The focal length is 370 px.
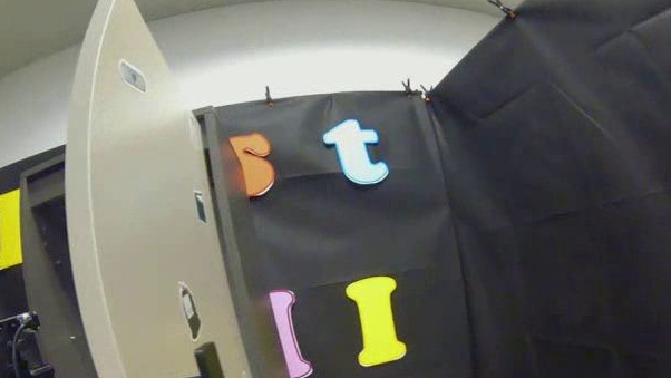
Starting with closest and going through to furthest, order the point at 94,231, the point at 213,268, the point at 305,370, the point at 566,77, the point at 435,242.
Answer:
1. the point at 94,231
2. the point at 213,268
3. the point at 566,77
4. the point at 305,370
5. the point at 435,242

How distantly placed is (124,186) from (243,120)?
1142 millimetres

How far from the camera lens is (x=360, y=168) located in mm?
1249

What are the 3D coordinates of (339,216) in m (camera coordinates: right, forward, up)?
(0.013, 1.161, -0.102)

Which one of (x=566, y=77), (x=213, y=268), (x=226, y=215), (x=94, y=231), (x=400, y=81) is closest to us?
(x=94, y=231)

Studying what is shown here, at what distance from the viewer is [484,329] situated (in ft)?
3.343

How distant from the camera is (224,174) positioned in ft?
1.752

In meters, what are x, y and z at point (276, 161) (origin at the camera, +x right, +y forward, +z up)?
(-0.195, 1.209, 0.112)

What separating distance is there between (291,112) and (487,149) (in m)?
0.701

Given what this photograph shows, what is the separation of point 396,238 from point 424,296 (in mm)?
236

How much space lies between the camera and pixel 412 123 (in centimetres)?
138.2

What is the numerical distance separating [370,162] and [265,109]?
44.4 centimetres

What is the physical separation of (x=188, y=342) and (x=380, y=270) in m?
0.950

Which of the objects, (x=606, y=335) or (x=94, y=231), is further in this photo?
(x=606, y=335)

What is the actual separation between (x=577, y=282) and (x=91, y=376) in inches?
43.55

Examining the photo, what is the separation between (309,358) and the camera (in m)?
0.957

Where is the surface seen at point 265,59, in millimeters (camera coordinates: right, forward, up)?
(-285, 1459, 657)

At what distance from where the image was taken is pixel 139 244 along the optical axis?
180mm

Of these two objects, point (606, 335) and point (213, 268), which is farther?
point (606, 335)

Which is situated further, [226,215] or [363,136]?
[363,136]

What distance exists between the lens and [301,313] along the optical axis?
3.312ft

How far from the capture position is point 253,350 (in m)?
0.430

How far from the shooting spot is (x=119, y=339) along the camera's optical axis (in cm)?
12.0
